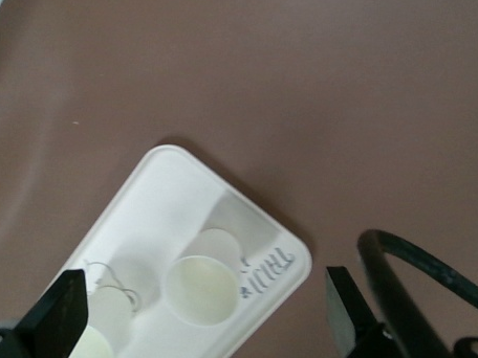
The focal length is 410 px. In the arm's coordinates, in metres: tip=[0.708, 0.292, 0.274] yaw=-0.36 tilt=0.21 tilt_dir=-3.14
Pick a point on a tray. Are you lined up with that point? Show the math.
Tray: at (169, 187)
Spot straight below the gripper: (269, 134)
Gap right in the image ≈ -0.111 m
Gap up in the image ≈ -0.064 m
Image right, in the arm's axes = (cos(yaw), sin(yaw)) = (cos(-0.36), sin(-0.36)) = (0.936, -0.352)
Image up, in the arm's axes = (-sin(yaw), cos(yaw)) = (0.352, 0.936)
Move = gap right * image right + gap up * image up = -0.111 * (0.936, -0.352) + (-0.064) * (0.352, 0.936) = (-0.126, -0.021) m
Goal = tip + move = (0.708, 0.292) + (-0.126, -0.021) = (0.582, 0.271) m
Distance to move = sqrt((-0.126)^2 + (-0.021)^2) = 0.128 m
Lined up (within 0.02 m)? 0.128 >= 0.02, so no
